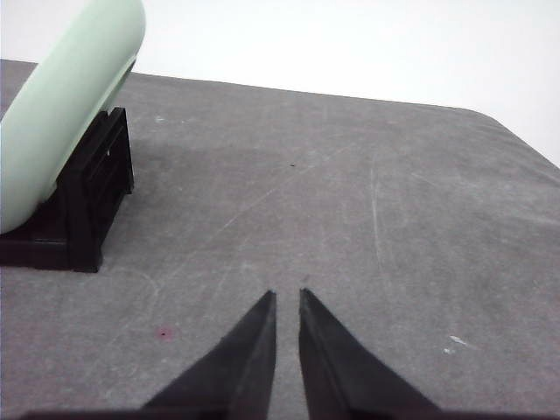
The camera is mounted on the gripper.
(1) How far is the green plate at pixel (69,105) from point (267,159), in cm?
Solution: My estimate is 27.6 cm.
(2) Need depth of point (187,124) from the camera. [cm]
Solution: Maybe 52.0 cm.
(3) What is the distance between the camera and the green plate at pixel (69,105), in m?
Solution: That's 0.204 m.
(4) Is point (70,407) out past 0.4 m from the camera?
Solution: No.
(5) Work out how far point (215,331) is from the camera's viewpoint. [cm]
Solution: 25.3 cm, roughly.
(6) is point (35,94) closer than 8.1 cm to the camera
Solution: No.
